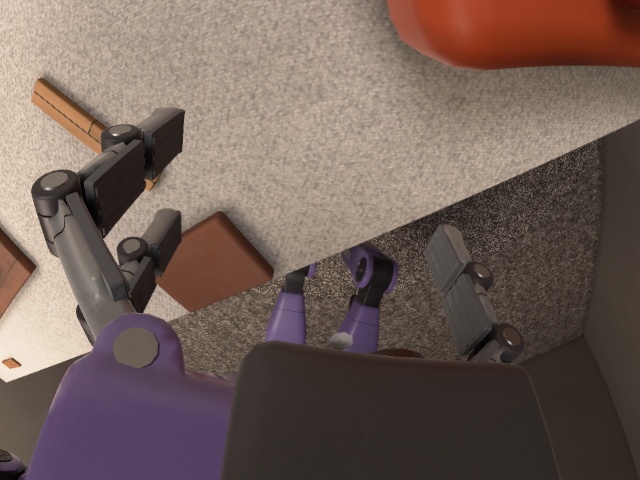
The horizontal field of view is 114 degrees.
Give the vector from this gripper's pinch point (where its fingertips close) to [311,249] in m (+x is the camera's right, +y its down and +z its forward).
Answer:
(-0.006, 0.026, 0.236)

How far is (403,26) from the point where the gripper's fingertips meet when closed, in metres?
0.141

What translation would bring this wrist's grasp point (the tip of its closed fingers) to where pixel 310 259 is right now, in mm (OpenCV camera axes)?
(-8, 39, 246)

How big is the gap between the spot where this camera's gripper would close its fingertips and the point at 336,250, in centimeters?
23.9

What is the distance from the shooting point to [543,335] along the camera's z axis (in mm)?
1876

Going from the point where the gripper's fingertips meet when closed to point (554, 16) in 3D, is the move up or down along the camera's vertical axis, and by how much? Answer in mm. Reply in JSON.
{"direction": "up", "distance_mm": 98}

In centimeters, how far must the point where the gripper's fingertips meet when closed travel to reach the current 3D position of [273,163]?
18.1

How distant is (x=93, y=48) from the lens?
22.8 cm

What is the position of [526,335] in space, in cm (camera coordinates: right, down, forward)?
(143.6, 66.4, 185.9)

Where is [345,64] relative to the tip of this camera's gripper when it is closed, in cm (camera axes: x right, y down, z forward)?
(2.7, -13.9, 10.0)

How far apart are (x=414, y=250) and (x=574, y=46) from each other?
1.308 metres

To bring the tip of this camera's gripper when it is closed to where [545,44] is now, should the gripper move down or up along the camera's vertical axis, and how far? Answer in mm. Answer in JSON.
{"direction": "up", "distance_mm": 88}

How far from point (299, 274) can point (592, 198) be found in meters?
1.445

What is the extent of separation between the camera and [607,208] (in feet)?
3.687

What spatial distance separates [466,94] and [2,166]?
2.008 ft

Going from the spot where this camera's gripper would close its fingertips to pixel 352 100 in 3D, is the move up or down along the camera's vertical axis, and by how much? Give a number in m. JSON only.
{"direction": "up", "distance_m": 0.113}

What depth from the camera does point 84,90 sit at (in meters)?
0.256

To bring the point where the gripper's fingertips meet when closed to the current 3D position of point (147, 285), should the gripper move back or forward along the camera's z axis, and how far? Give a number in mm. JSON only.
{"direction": "back", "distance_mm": 29}

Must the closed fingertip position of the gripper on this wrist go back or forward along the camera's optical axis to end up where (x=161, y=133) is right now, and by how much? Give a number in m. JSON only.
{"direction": "back", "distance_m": 0.049}

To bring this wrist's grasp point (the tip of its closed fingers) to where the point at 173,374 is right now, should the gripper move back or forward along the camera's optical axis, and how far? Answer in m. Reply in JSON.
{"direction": "back", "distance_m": 0.113}
